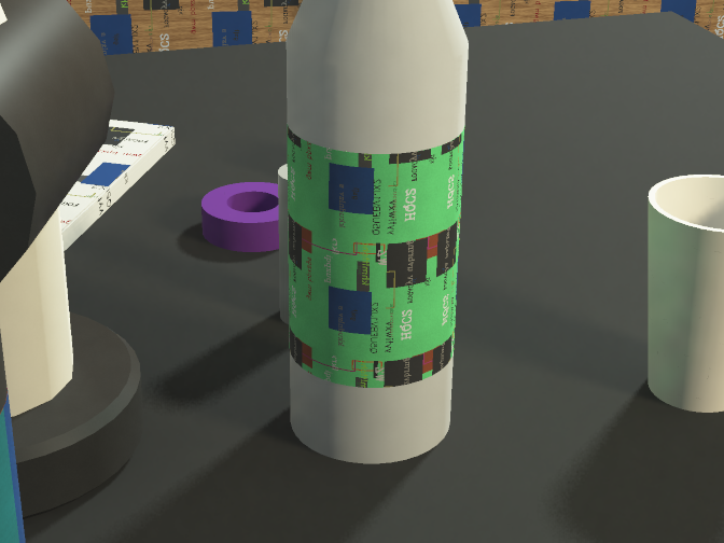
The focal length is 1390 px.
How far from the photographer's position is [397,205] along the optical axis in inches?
22.48

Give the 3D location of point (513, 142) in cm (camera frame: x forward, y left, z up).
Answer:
(99.2, -10.9, 9.2)

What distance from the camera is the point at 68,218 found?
2.725 feet

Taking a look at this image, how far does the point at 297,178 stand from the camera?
58.5 centimetres

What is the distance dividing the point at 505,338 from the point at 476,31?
0.566 meters

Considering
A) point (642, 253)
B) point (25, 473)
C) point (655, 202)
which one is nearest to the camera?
point (25, 473)

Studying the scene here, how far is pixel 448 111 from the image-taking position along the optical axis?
0.567 metres

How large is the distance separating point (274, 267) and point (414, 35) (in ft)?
0.930

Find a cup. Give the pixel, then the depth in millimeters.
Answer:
[711, 284], 631 millimeters

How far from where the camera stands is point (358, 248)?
57.9 centimetres

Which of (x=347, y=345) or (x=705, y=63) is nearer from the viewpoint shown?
(x=347, y=345)

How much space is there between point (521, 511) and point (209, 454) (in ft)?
0.474

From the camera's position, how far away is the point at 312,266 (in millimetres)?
594

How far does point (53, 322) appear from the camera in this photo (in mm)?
598

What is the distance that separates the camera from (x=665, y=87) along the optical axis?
110.8 cm

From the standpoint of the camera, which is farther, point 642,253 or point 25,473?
point 642,253

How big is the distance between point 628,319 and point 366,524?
0.770ft

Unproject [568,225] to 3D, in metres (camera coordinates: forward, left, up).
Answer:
(0.864, -0.129, 0.029)
